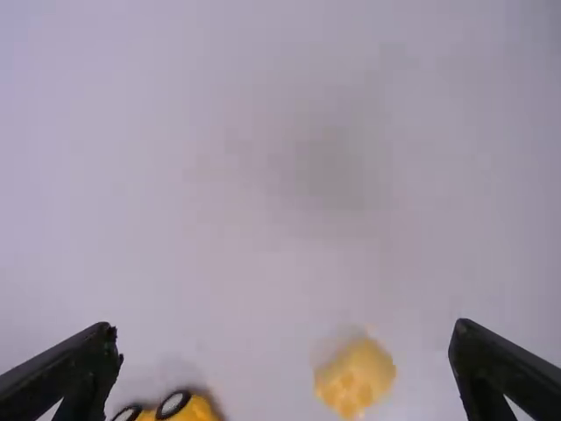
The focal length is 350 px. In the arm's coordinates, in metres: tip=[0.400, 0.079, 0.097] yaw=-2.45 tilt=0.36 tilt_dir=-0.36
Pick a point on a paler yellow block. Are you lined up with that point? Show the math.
Paler yellow block: pixel (359, 376)
Where the gripper would land: (321, 240)
Error right in the image ≈ 0.025 m
Error up in the image ≈ -0.094 m
Image right, in the arm's axes = (cos(yaw), sin(yaw)) = (cos(-2.45), sin(-2.45)) = (-0.770, -0.638)
Image up, in the arm's axes = (-sin(yaw), cos(yaw)) = (0.638, -0.770)
Move = error right × image right + error up × image up = 0.025 × (-0.770, -0.638) + (-0.094) × (0.638, -0.770) = (-0.079, 0.056) m
New position = tip + move = (0.400, 0.079) + (-0.079, 0.056) = (0.321, 0.135) m
Length of the move = √((-0.079)² + 0.056²) = 0.097 m
Lined up (within 0.02 m)? 0.097 ≥ 0.02, so no
